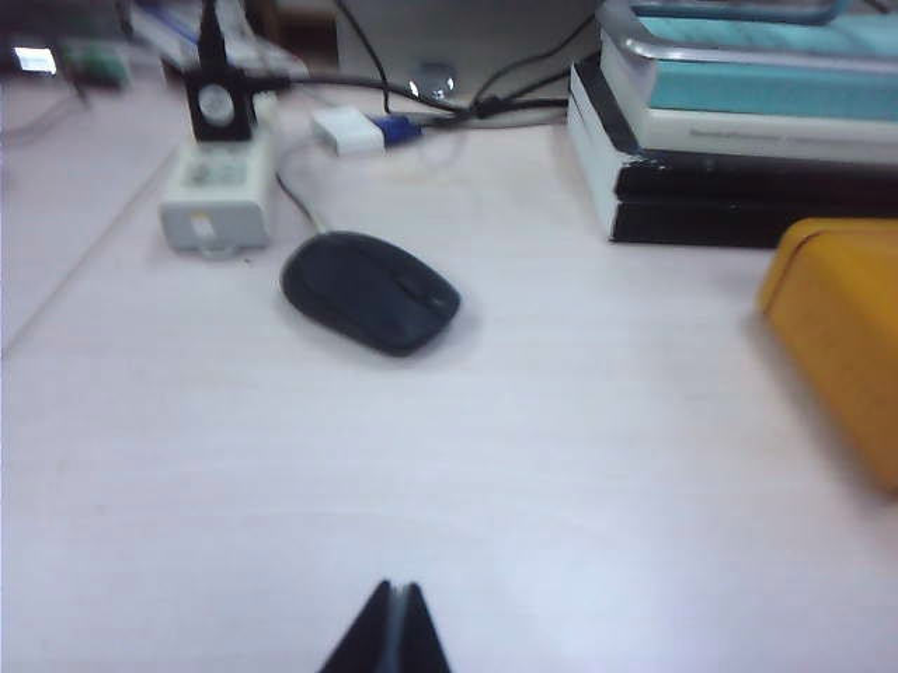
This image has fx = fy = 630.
If you flipped this picture across its vertical axis, on which side of the white power strip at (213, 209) would the black mouse be: left or right?
a. left
b. right
a. left
To lose sight of the white power strip as quickly as possible by panning, which way should the camera go, right or left?
a. right
b. left
a. right
